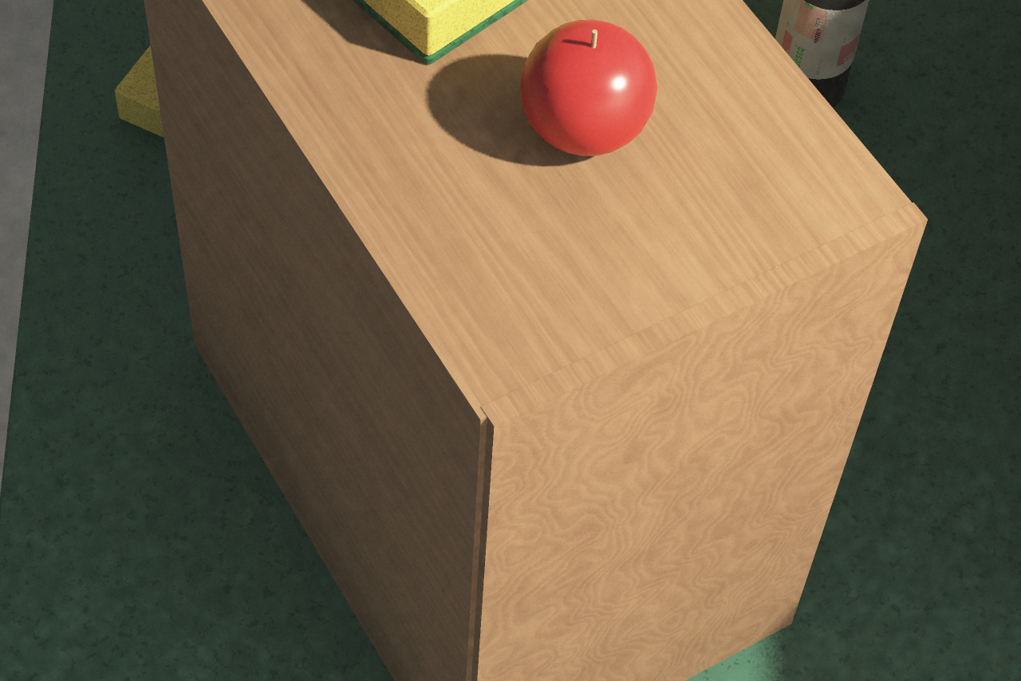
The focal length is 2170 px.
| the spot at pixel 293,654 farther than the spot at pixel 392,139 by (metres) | 0.324 |
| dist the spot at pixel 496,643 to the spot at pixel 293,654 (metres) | 0.253 |
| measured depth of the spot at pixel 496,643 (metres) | 1.158 |
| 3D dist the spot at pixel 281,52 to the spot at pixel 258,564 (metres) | 0.442 |
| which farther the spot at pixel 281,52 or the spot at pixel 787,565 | spot at pixel 787,565 |
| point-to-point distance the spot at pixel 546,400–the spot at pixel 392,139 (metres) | 0.164 |
